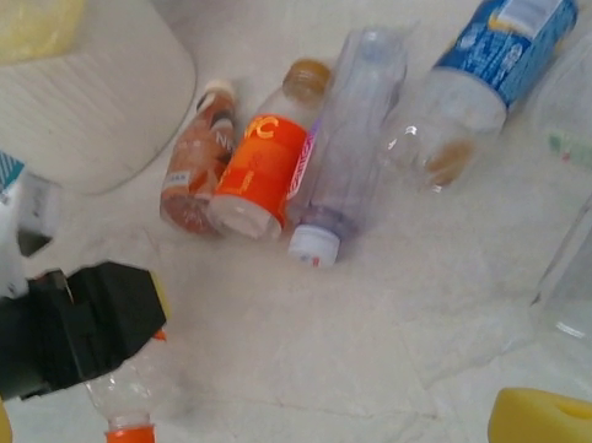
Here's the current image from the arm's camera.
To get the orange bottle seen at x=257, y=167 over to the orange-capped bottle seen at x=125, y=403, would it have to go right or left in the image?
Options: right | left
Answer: left
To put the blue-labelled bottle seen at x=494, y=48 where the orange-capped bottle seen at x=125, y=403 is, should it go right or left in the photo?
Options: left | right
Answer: left
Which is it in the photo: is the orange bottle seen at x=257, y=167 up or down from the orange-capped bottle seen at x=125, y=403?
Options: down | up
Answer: up
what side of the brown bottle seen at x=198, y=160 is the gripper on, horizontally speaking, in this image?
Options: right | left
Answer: right
